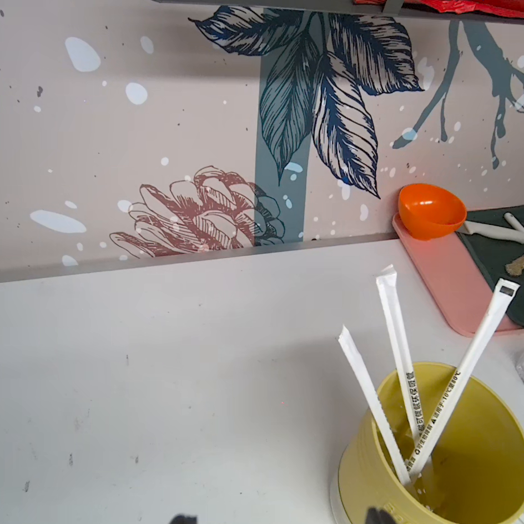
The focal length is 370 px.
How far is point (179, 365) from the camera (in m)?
0.453
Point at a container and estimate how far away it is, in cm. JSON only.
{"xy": [483, 455], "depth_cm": 30.7}
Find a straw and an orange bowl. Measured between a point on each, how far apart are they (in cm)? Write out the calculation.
Straw: at (364, 383), depth ≈ 25.2 cm
Orange bowl: at (431, 207), depth ≈ 65.9 cm
Difference in the image plane ≈ 30.2 cm
Depth difference = 65.9 − 25.2 = 40.7 cm
Total distance = √(difference in the image plane² + depth difference²) = √(30.2² + 40.7²) = 50.7 cm
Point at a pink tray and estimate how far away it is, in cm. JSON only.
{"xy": [460, 291], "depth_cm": 58.8}
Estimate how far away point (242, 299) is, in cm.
53.0
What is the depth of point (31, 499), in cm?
34.8
